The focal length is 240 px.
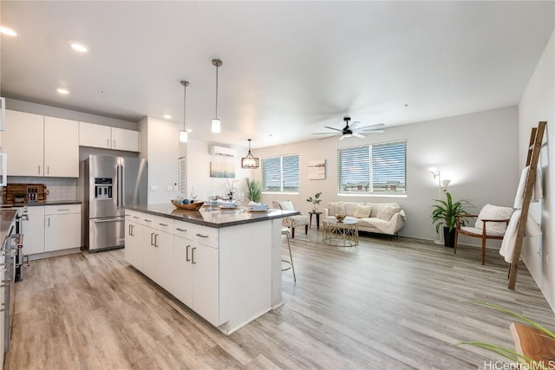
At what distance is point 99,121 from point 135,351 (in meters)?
4.68

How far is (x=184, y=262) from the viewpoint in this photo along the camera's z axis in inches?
92.0

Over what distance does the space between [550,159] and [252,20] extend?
3.32 m

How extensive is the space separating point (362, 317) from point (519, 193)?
2.54 metres

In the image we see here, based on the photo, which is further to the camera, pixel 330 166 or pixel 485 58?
pixel 330 166

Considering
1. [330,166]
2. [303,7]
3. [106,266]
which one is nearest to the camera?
[303,7]

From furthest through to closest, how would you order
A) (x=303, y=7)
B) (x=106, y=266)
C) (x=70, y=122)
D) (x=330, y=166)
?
(x=330, y=166)
(x=70, y=122)
(x=106, y=266)
(x=303, y=7)

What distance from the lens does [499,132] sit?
14.8ft

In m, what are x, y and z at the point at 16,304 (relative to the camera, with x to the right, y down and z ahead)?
(-2.70, 1.24, 2.52)

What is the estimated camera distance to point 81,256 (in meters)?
4.15

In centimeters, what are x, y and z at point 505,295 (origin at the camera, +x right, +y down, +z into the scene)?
(256, 124, 273)

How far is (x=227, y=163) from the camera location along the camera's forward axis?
828 cm

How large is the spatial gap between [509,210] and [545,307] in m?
1.91

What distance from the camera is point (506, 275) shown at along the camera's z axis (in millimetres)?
3262

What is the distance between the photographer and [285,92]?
3.72 metres

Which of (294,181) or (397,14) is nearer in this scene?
(397,14)

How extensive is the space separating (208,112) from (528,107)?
513 cm

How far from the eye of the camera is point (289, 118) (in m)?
5.07

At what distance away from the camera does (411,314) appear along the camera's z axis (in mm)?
2318

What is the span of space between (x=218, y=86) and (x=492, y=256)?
5277 millimetres

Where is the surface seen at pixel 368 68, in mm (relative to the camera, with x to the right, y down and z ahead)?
(1112, -1437, 2977)

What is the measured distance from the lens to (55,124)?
167 inches

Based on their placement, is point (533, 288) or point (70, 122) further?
point (70, 122)
